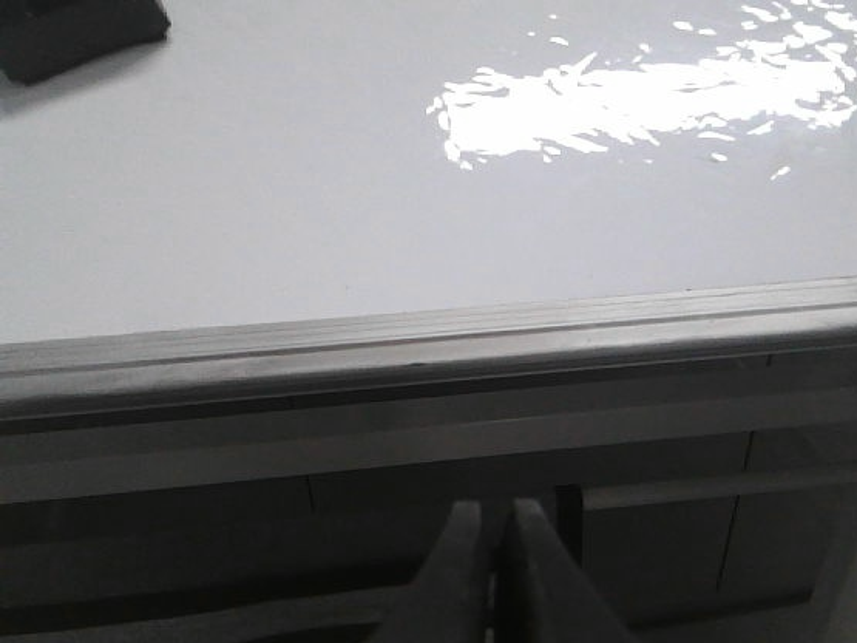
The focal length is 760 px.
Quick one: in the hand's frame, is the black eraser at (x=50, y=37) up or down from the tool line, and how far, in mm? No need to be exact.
76 mm up in the tool frame.

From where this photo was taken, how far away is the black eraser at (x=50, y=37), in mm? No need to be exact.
237 mm or so.

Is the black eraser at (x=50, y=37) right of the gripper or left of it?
I'm going with left.

